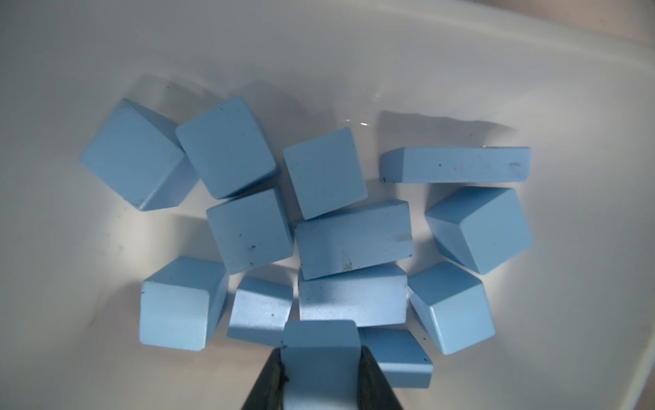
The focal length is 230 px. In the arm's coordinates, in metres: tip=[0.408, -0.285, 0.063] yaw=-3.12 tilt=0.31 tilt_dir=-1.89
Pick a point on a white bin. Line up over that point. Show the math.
White bin: pixel (221, 54)
Going straight down, the gripper lands at: (320, 349)
Gap right in the image: about -0.042 m
Gap up in the image: about 0.120 m
Image right, in the arm's axes = (cos(yaw), sin(yaw)) = (cos(-3.12), sin(-3.12)) = (-1.000, -0.022)
Image up, in the arm's axes = (-sin(yaw), cos(yaw)) = (0.022, -1.000)
Move = gap right * image right + gap up * image up = -0.042 * (-1.000, -0.022) + 0.120 * (0.022, -1.000) = (0.045, -0.119) m
Target = tip + move = (0.408, -0.285) + (0.045, -0.119) = (0.453, -0.404) m
Distance to move = sqrt(0.045^2 + (-0.119)^2) = 0.127 m
Lined up before the move (within 0.02 m)? 0.127 >= 0.02, so no
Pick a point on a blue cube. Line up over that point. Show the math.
Blue cube: pixel (135, 155)
Going straight down, the gripper lands at: (320, 349)
Gap right in the image: about -0.073 m
Gap up in the image: about 0.075 m
Image right, in the arm's axes = (cos(yaw), sin(yaw)) = (cos(-3.12), sin(-3.12)) = (-1.000, -0.022)
Image up, in the arm's axes = (-sin(yaw), cos(yaw)) = (0.022, -1.000)
Move = gap right * image right + gap up * image up = -0.073 * (-1.000, -0.022) + 0.075 * (0.022, -1.000) = (0.075, -0.073) m
Target = tip + move = (0.408, -0.285) + (0.075, -0.073) = (0.483, -0.358) m
Distance to move = sqrt(0.075^2 + (-0.073)^2) = 0.105 m
Lined up before the move (within 0.02 m)? 0.105 >= 0.02, so no
